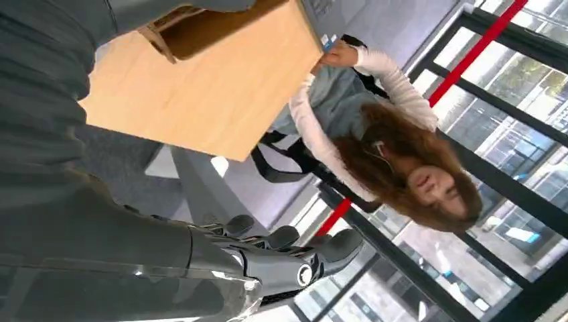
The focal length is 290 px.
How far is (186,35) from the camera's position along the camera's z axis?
0.974ft

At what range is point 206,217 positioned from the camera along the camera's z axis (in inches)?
55.10

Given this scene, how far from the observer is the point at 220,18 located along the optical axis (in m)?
0.308
